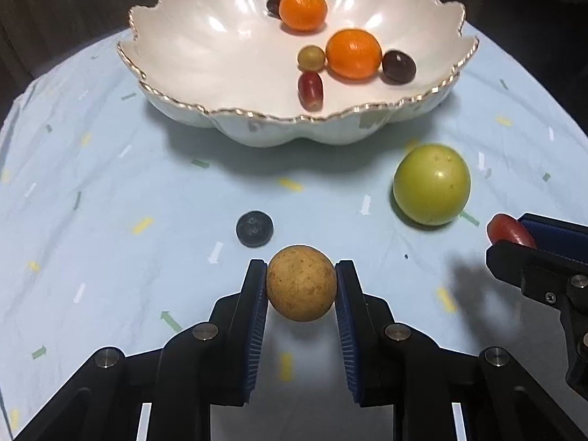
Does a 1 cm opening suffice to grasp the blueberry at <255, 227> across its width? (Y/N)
N.

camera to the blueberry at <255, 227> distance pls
Roughly 18.7 cm.

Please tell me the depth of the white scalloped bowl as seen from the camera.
Roughly 28.5 cm.

